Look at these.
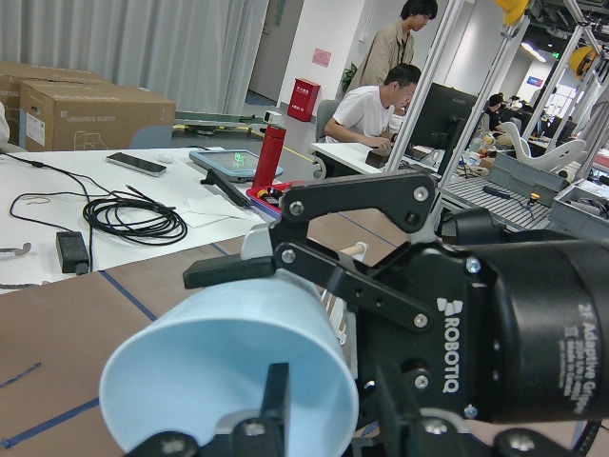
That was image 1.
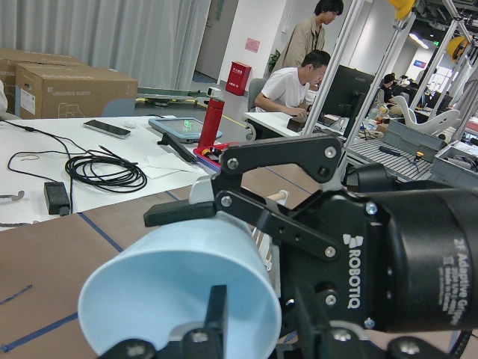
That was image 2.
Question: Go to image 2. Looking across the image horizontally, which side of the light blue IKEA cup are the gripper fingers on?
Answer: right

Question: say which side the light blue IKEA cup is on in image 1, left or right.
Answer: left

